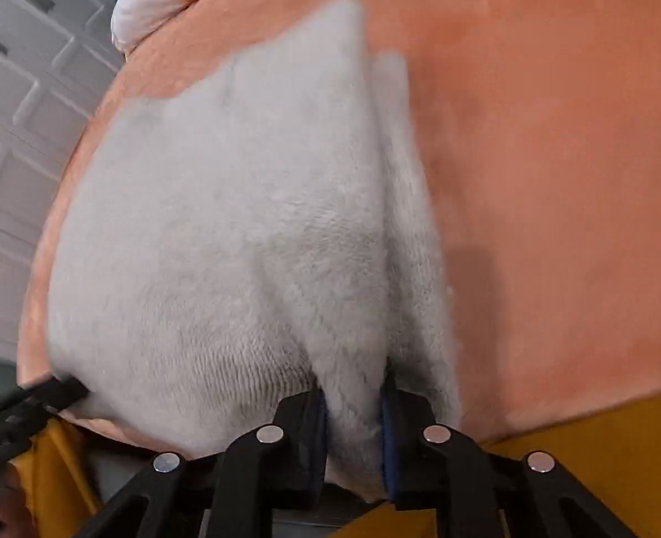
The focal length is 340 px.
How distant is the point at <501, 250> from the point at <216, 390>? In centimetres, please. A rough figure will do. About 11 cm.
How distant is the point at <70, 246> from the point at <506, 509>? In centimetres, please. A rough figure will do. About 24 cm.
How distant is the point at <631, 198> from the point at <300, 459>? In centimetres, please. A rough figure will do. About 15 cm.
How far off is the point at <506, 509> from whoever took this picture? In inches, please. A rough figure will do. The point at <506, 509> sits about 2 in away.
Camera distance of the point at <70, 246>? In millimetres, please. Estimated at 169 mm.
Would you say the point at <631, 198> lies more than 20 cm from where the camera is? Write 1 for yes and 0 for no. 0
